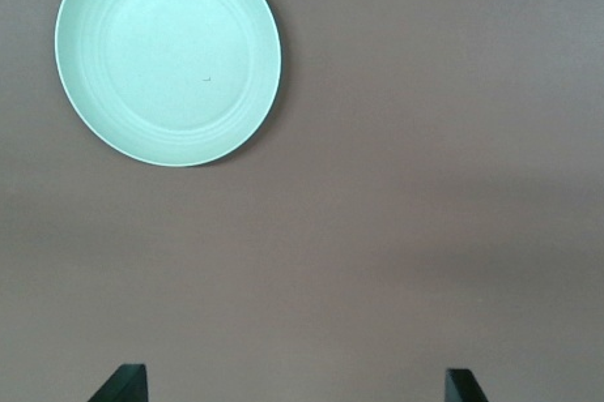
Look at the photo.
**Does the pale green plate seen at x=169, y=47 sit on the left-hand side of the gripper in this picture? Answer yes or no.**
yes

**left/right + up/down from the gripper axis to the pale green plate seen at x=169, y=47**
15.7 centimetres left / 16.9 centimetres up

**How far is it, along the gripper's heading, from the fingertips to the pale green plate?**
38.3 centimetres

